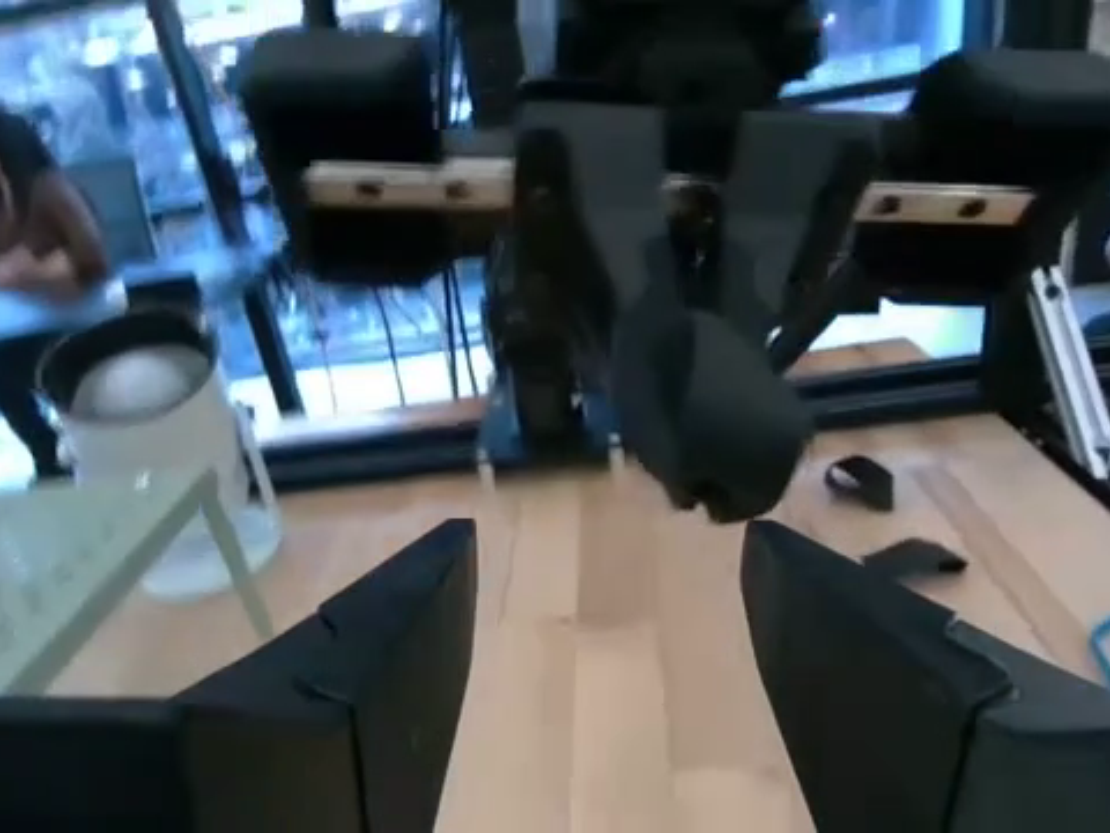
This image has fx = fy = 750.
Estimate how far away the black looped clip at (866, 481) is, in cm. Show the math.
Actual size ≈ 4.9 cm
Edge pixels: (829, 468), (894, 492)
Apparent size = sqrt((894 - 829)^2 + (492 - 468)^2) = 69 px
Distance = focal length * actual size / apparent size = 750 * 4.9 / 69 = 53.3 cm
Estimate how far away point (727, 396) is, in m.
0.128
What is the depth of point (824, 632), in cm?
8.1
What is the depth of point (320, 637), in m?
0.069
